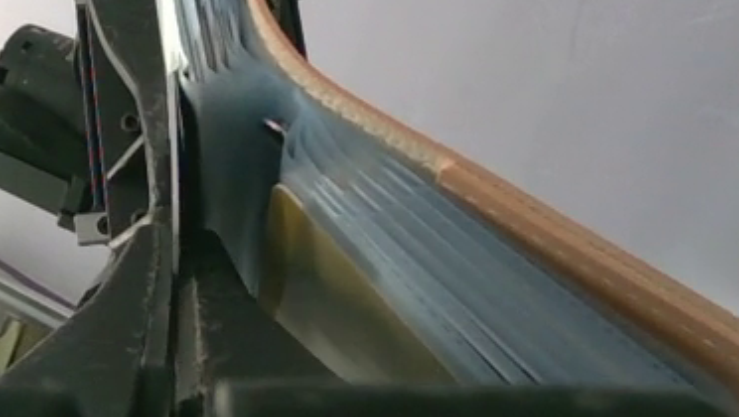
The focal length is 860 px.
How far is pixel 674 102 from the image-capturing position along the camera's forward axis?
636 millimetres

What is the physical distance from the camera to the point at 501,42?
0.626 metres

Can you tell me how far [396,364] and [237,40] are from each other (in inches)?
1.94

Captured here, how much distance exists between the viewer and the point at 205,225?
13.5 centimetres

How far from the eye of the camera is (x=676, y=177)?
2.171 ft

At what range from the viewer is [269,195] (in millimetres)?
127

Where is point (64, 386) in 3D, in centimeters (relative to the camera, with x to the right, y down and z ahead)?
(-2.8, 1.7, 7.8)

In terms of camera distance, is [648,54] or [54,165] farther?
[648,54]

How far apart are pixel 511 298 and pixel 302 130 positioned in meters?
0.035

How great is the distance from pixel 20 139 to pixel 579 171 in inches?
17.48

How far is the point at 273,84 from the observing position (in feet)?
0.388

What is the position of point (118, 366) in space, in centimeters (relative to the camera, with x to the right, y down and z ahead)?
(-2.5, 1.6, 8.3)

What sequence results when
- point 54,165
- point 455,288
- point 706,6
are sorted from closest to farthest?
point 455,288 → point 54,165 → point 706,6

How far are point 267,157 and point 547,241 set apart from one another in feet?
0.142

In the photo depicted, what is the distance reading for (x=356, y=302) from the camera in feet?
0.382

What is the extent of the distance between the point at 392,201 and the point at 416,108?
55.4 cm

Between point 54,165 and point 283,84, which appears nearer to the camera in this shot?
point 283,84

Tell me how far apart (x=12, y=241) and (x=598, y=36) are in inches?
20.41

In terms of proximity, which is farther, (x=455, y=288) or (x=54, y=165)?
(x=54, y=165)

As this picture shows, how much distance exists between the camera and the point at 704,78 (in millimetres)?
625

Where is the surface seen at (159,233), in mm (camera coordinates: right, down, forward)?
(-33, 4, 135)

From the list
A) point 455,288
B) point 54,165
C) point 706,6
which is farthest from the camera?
point 706,6

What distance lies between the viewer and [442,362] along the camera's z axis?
0.106m
